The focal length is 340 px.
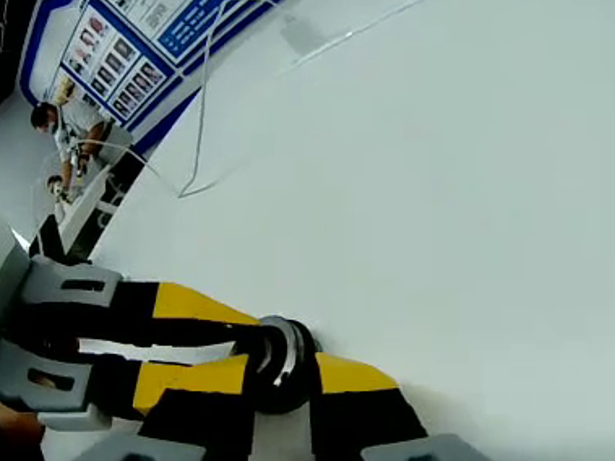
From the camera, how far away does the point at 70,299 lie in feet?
0.434

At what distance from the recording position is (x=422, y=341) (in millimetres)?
119

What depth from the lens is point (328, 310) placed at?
0.514 ft

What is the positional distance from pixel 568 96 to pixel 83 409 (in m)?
0.257

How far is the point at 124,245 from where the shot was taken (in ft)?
1.506

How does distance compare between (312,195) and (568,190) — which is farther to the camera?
(312,195)

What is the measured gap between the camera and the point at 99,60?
8.251 feet

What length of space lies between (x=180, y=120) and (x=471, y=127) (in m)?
0.776

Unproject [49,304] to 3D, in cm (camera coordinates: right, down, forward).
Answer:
(-12.2, 3.9, 12.9)

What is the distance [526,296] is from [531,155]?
66 mm

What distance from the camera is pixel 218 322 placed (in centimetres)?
13.8

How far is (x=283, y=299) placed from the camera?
181 millimetres

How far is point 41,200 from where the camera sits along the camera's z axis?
328.4cm

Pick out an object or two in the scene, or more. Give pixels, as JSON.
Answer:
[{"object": "black rubber ring", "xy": [288, 392]}]

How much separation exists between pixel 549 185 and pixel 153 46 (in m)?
2.984

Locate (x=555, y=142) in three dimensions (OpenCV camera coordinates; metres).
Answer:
(0.112, -0.036, 0.121)

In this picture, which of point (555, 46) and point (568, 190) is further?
point (555, 46)

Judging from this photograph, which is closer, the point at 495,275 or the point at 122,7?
the point at 495,275
